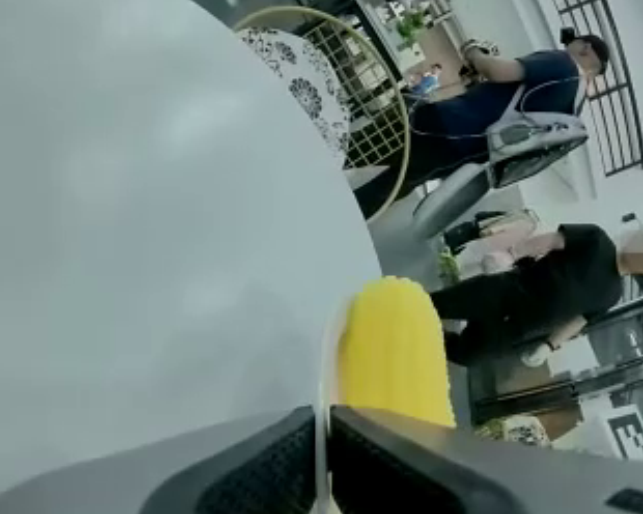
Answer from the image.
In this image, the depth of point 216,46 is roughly 0.27 meters.
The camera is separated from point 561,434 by 2.51 meters.
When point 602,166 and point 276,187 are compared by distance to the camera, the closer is point 276,187.
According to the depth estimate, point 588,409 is 2.48 meters from the camera.
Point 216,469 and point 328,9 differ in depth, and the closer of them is point 216,469.
